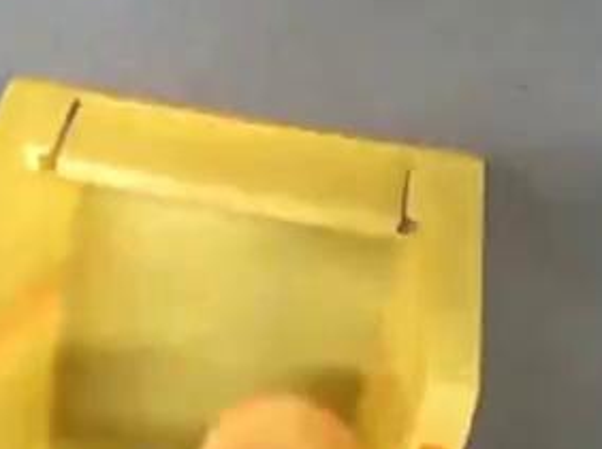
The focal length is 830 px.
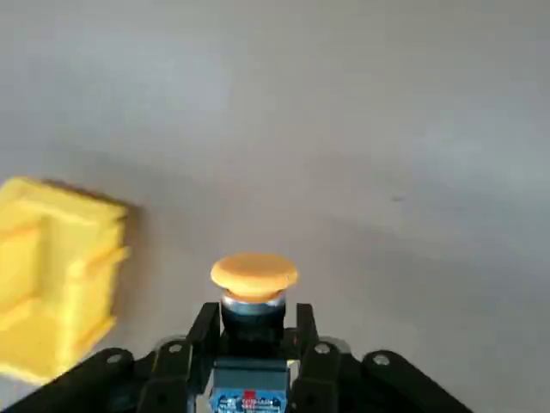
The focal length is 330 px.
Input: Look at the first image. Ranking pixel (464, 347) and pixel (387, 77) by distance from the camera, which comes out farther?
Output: Pixel (387, 77).
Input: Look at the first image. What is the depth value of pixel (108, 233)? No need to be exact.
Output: 22 cm.
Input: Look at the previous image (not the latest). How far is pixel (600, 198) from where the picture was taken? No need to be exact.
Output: 22 cm.
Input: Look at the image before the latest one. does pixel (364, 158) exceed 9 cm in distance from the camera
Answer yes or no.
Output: Yes.
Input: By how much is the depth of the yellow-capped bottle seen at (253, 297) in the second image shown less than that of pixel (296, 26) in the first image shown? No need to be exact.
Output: 8 cm.
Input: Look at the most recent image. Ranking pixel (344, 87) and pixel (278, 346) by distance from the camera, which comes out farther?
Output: Pixel (344, 87).
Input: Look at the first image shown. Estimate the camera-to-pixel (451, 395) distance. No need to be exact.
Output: 16 cm.
